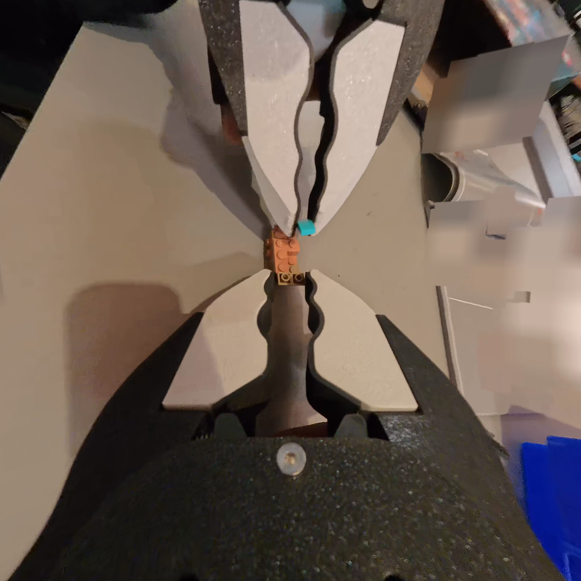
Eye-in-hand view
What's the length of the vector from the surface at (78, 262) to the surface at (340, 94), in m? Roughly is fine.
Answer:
~0.15 m
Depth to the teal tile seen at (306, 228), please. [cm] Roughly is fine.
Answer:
It's about 13 cm away.
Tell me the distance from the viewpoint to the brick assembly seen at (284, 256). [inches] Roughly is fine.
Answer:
It's roughly 6 in from the lens.
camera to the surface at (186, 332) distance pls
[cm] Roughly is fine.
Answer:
Looks like 9 cm.
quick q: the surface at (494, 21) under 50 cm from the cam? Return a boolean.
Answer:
True
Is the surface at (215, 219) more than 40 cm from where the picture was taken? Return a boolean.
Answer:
False
